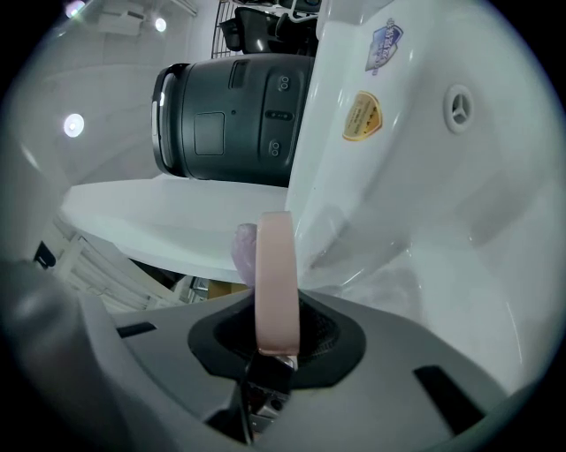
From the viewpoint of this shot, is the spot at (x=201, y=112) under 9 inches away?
no
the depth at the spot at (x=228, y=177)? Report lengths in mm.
512 millimetres
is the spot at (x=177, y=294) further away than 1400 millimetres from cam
yes
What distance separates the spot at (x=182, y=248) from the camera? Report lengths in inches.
13.9 inches
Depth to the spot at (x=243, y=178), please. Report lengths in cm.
51.8 centimetres
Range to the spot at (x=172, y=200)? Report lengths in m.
0.356 metres
